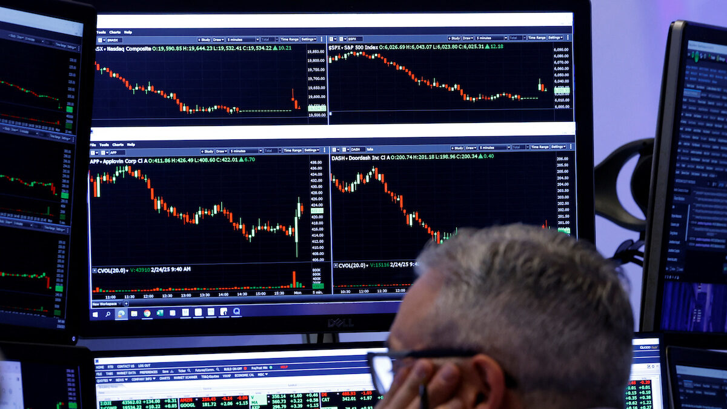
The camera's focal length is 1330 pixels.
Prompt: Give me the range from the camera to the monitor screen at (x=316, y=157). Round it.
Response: 1.4 meters.

